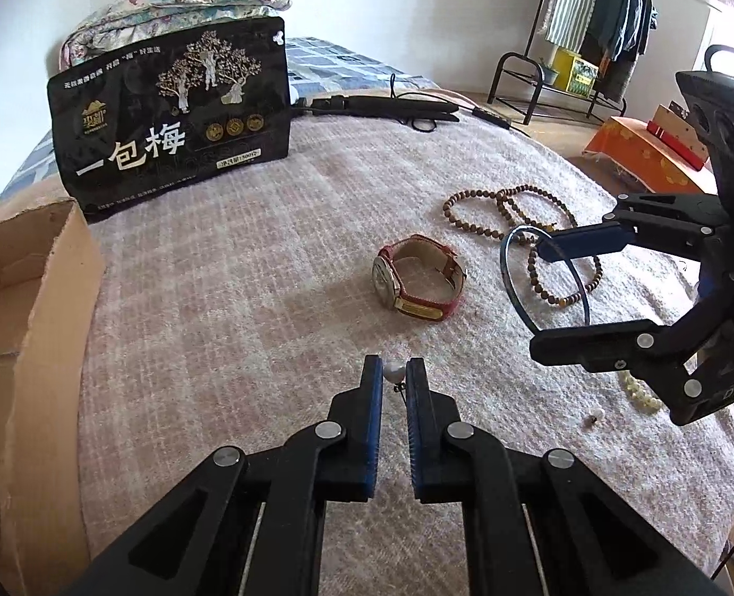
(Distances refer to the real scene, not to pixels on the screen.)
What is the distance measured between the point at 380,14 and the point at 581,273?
1.68 m

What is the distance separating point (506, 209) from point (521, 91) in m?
2.20

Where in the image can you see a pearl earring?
(394, 371)

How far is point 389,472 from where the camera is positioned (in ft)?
0.45

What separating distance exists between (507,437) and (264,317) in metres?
0.15

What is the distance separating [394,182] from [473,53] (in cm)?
196.2

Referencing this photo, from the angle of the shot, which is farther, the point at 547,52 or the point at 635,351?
the point at 547,52

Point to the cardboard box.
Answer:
[44,320]

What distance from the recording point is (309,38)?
1.06 m

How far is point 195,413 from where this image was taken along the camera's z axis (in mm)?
144

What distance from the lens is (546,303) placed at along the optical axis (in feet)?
0.70

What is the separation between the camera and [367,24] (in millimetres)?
1201

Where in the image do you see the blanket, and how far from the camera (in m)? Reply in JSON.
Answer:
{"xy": [263, 266], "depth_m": 0.210}

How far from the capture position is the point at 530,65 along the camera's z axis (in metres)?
1.43

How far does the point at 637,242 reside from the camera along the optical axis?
0.13 m

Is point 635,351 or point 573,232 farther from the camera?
point 573,232

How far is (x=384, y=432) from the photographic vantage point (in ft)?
0.49

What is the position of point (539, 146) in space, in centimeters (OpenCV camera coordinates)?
(26.2, -23.1, 41.3)

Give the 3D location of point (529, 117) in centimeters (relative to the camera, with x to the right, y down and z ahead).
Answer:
(88.4, -99.3, 144.2)

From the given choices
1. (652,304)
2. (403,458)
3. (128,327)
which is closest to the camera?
(403,458)
